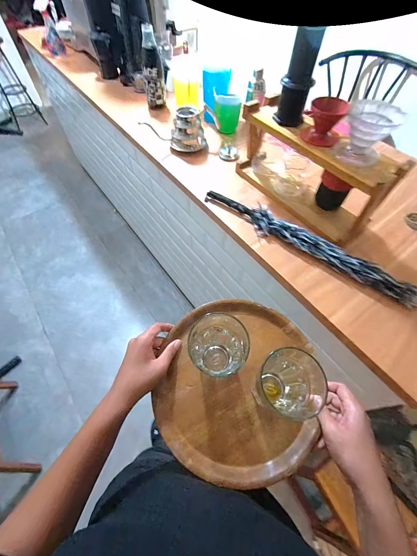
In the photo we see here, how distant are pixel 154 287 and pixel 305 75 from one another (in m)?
1.384

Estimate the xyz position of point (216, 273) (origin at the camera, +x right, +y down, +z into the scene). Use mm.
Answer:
(35, -19, 1002)

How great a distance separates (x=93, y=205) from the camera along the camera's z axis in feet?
6.851

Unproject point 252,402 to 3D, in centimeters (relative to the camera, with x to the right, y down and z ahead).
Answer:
(7.7, 21.5, 42.2)

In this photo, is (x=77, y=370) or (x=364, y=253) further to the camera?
(x=77, y=370)

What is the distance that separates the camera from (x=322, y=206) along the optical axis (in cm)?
73.6

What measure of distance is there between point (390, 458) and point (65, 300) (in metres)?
1.874

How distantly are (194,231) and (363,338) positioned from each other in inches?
26.27

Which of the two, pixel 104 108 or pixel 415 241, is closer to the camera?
pixel 415 241

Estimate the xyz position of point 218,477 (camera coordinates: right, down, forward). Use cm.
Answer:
(1.4, 30.0, 36.6)

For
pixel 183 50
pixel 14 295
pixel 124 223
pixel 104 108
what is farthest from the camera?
pixel 124 223

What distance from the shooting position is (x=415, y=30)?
5.658ft

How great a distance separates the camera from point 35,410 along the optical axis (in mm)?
1339

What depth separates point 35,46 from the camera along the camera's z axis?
4.583 ft

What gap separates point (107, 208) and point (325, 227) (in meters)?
1.876

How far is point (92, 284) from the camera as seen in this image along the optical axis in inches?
68.59

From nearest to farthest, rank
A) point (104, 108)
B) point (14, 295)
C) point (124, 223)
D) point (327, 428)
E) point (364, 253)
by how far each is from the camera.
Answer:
point (327, 428), point (364, 253), point (104, 108), point (14, 295), point (124, 223)

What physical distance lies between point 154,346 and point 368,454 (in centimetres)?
35.4

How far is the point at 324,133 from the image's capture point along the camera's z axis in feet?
2.024

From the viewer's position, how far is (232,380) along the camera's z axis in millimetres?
438

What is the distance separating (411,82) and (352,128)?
2.238 m

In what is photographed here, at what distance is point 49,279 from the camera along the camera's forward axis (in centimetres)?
174.6

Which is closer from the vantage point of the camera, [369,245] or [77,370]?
[369,245]
